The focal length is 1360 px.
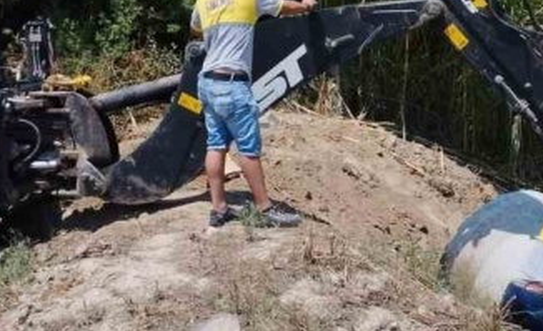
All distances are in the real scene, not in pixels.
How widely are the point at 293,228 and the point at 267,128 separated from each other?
2963mm

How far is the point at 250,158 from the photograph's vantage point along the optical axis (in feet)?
24.4

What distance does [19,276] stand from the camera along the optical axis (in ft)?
24.2

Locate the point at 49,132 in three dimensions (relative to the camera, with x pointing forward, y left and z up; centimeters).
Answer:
(805, 133, 20)

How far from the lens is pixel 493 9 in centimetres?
744

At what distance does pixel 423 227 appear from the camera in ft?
31.0

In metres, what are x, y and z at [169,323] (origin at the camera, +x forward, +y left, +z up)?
(6.31, 0.48, -0.74)

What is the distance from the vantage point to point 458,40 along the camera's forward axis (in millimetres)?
7489

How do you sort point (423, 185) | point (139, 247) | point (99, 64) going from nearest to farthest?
1. point (139, 247)
2. point (423, 185)
3. point (99, 64)

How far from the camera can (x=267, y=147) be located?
996cm

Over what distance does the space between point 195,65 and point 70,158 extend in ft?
3.15

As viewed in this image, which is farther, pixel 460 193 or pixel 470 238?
pixel 460 193

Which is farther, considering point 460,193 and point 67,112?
point 460,193

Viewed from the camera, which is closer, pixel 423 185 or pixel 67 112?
pixel 67 112

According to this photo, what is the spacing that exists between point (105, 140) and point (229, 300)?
203cm

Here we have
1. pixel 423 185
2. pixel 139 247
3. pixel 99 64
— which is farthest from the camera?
pixel 99 64

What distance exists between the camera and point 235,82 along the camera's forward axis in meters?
7.41

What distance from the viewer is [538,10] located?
11451 millimetres

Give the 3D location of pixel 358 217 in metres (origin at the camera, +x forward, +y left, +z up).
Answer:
(9.13, -0.59, -0.35)

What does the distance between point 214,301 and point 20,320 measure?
1.01 meters

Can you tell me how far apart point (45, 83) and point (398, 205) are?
273 centimetres

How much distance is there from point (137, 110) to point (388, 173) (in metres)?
2.60

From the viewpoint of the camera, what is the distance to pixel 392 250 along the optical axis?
7878mm
